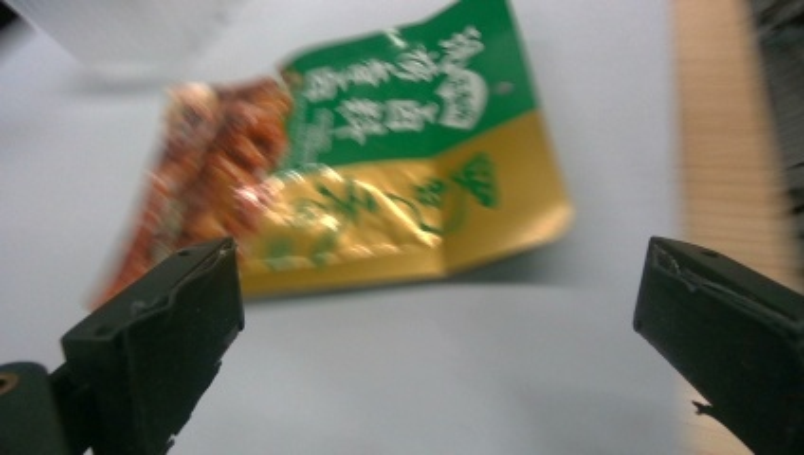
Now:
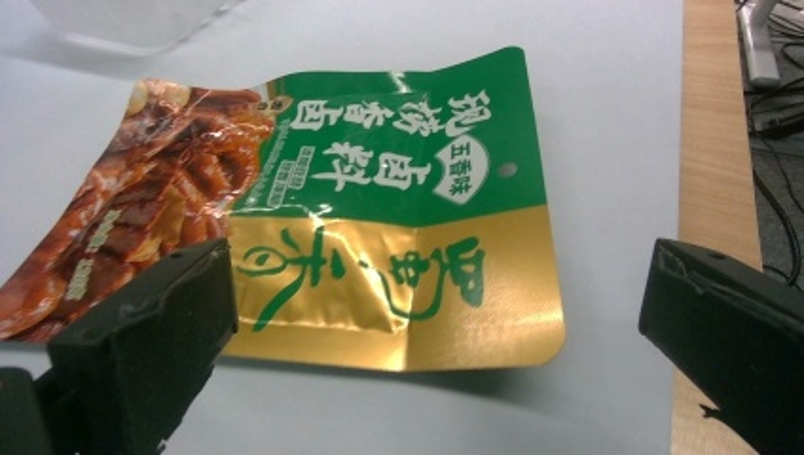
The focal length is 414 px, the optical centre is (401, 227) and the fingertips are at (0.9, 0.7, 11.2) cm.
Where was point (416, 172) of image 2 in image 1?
[422, 110]
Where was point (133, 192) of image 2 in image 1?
[188, 183]
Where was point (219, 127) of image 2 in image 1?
[245, 113]
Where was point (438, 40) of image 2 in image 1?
out of view
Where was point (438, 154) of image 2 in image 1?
[440, 91]
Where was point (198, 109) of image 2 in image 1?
[224, 102]
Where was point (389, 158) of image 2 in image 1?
[397, 104]
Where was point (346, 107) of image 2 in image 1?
[349, 69]
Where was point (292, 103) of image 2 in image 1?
[303, 77]
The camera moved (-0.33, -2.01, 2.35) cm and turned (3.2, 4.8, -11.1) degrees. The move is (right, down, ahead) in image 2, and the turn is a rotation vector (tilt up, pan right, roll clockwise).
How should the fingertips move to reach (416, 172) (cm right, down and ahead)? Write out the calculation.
In image 1: (422, 110)
Lens distortion: small
Corrected for the turn = (422, 110) rotated by (-3.2, -4.8, 11.1) degrees = (407, 138)
Parallax in y = 138 - 172 = -34 px
Pixels from centre = 138 - 227 = -89 px
Depth = (focal length * move down - pixels from centre * move ahead) / parallax = (414 * (-2.01) - (-89) * 2.35) / (-34) = (-832.14 - (-209.15)) / (-34) = -622.99 / (-34) = 18.3 cm
Right of the camera = (x - centre x) * depth / focal length = (416 - 401) * 18.3 / 414 = 0.7 cm
Down from the camera = (y - centre y) * depth / focal length = (172 - 227) * 18.3 / 414 = -2.4 cm
From the fingertips = (right, down, depth) - fingertips = (0.7, -2.4, 18.3) - (0.9, 0.7, 11.2) = (-0.2, -3.1, 7.1) cm
Between the fingers? no
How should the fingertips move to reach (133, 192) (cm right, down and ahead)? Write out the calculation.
In image 1: (188, 183)
Lens distortion: small
Corrected for the turn = (188, 183) rotated by (-3.2, -4.8, 11.1) degrees = (155, 159)
Parallax in y = 159 - 192 = -33 px
Pixels from centre = 159 - 227 = -68 px
Depth = (focal length * move down - pixels from centre * move ahead) / parallax = (414 * (-2.01) - (-68) * 2.35) / (-33) = (-832.14 - (-159.8)) / (-33) = -672.34 / (-33) = 20.4 cm
Right of the camera = (x - centre x) * depth / focal length = (133 - 401) * 20.4 / 414 = -13.2 cm
Down from the camera = (y - centre y) * depth / focal length = (192 - 227) * 20.4 / 414 = -1.7 cm
From the fingertips = (right, down, depth) - fingertips = (-13.2, -1.7, 20.4) - (0.9, 0.7, 11.2) = (-14.1, -2.4, 9.2) cm
Between the fingers? no
